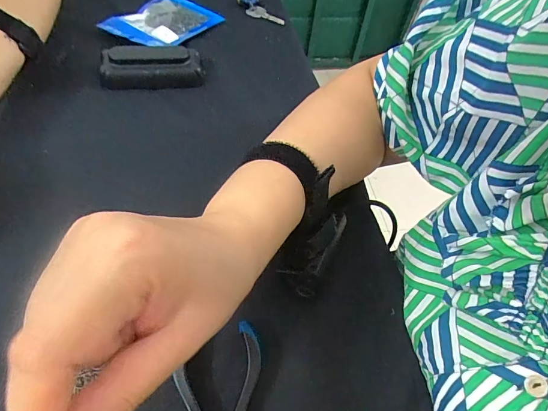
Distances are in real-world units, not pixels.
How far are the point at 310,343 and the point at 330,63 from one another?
2022mm

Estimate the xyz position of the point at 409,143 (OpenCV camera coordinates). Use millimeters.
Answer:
(98, -44, 266)

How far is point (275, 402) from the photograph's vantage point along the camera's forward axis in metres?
0.221

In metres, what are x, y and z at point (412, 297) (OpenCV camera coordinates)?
(0.095, 0.065, 0.244)

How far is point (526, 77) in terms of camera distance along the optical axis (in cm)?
18.9

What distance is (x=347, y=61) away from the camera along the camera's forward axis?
6.583ft

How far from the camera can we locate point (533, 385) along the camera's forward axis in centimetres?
16.8

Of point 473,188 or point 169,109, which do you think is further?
point 169,109

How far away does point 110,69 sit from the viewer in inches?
15.70

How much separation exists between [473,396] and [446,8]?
0.815 ft

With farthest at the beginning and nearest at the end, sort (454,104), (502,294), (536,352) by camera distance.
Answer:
(454,104), (502,294), (536,352)

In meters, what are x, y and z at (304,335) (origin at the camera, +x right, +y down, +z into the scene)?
(0.021, 0.093, 0.249)

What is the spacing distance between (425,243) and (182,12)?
1.499ft

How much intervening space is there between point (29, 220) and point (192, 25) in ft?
1.072

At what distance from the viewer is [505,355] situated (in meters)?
0.187

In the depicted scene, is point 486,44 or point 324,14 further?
point 324,14

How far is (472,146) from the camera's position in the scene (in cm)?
23.5

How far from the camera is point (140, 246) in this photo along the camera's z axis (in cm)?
12.7

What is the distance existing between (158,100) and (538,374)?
399 millimetres

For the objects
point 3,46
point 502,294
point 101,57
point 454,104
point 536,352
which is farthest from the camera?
point 101,57

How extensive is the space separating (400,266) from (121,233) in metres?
0.251

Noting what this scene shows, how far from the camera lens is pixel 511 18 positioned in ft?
0.716

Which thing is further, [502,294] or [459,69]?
[459,69]
